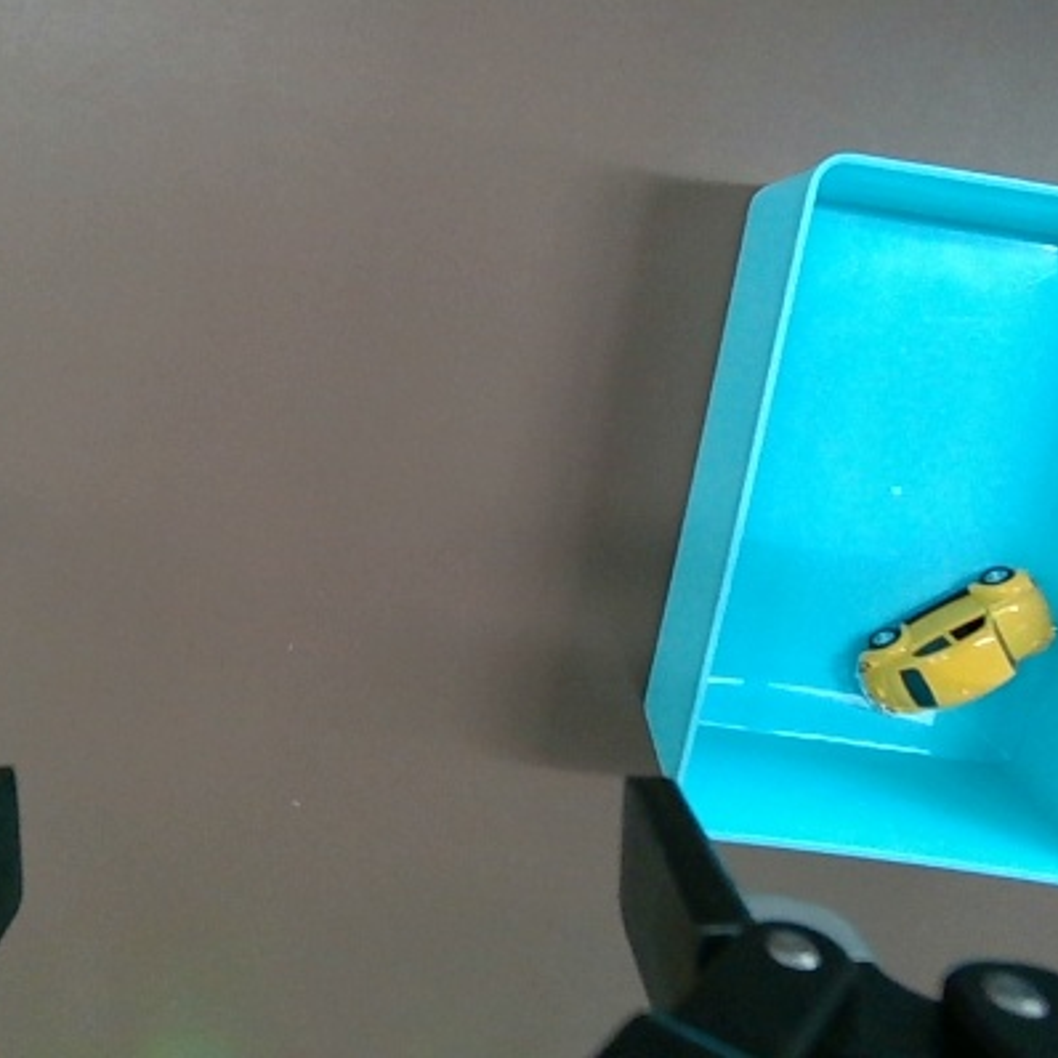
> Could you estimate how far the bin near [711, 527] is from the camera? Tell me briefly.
Roughly 496 millimeters.
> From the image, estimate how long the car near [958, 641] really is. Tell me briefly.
around 102 millimeters
